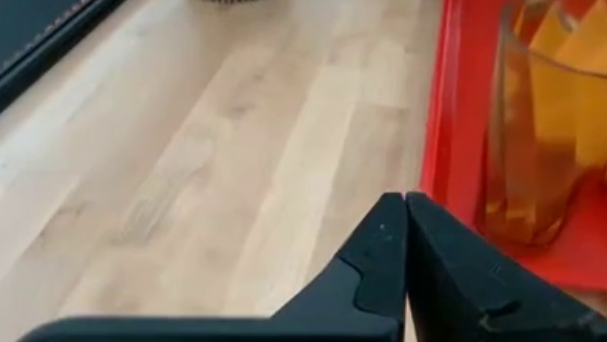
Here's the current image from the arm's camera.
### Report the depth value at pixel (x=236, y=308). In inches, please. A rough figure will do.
Approx. 12 in

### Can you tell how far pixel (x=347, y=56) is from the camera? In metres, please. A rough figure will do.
Approx. 0.49 m

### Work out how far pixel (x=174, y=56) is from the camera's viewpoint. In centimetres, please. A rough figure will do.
Approx. 50 cm

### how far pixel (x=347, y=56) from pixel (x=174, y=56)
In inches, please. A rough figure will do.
Approx. 7 in

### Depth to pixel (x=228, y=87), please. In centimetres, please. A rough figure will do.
Approx. 47 cm

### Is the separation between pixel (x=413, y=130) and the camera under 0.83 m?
Yes

